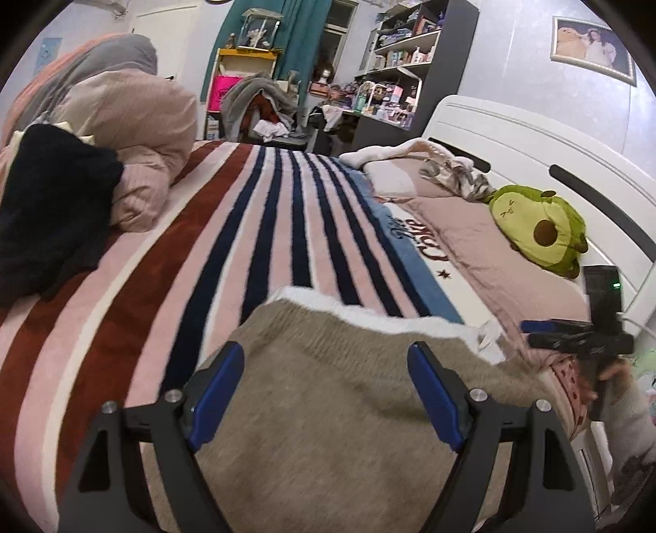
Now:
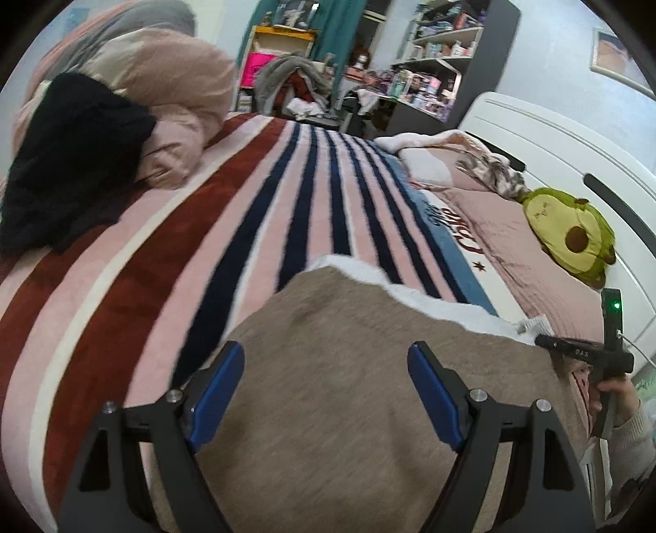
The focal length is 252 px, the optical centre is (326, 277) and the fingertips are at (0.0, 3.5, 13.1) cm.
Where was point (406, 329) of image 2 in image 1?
[352, 353]
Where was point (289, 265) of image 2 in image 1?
[250, 298]
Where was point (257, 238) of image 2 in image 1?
[222, 274]
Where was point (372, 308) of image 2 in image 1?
[319, 337]
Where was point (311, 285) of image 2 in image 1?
[267, 317]
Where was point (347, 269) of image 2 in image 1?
[299, 299]
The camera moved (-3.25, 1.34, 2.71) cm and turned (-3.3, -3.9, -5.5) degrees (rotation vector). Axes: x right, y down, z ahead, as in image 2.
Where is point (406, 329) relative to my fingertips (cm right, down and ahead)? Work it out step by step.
Same point in image 1: (352, 353)
Lens distortion: too large to triangulate
Depth ~ 21.4 cm
Right of the camera ~ 7.1 cm
Down from the camera ~ 4.6 cm
Offset = (right, down, depth) - fingertips = (7.1, 4.6, 21.4) - (0.0, 3.5, 13.1) = (7.1, 1.1, 8.3) cm
Would the fingertips close on that exact spot? no
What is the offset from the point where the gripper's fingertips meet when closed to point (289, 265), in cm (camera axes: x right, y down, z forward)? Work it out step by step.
Same point in image 1: (250, 298)
Lens distortion: too large to triangulate
Depth ~ 30.2 cm
Right of the camera = (x - centre x) * depth / focal length = (289 - 326) * 30.2 / 252 = -4.4 cm
Down from the camera = (y - centre y) * depth / focal length = (265 - 277) * 30.2 / 252 = -1.4 cm
Offset = (right, down, depth) - fingertips = (-4.4, -1.4, 30.2) - (0.0, 3.5, 13.1) = (-4.4, -4.9, 17.1) cm
Would the fingertips close on that exact spot? no
